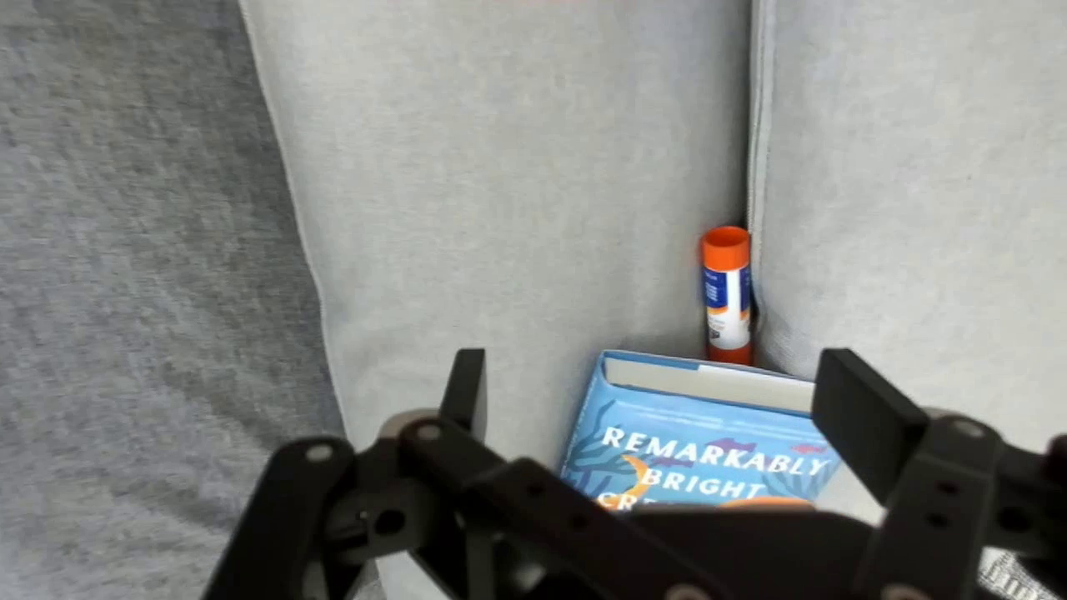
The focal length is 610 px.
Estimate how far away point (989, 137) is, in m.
0.256
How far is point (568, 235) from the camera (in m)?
0.335
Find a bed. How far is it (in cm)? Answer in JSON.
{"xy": [150, 292], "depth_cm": 50.1}
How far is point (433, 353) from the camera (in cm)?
36.2
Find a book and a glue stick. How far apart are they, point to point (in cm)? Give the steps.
Book: at (709, 457), depth ≈ 36.4 cm
Glue stick: at (728, 292), depth ≈ 37.9 cm
Gap across the image ≈ 10.0 cm
Depth gap = 37.9 − 36.4 = 1.5 cm
Straight-line distance = √(gap across the image² + depth gap²) = √(10.0² + 1.5²) = 10.1 cm
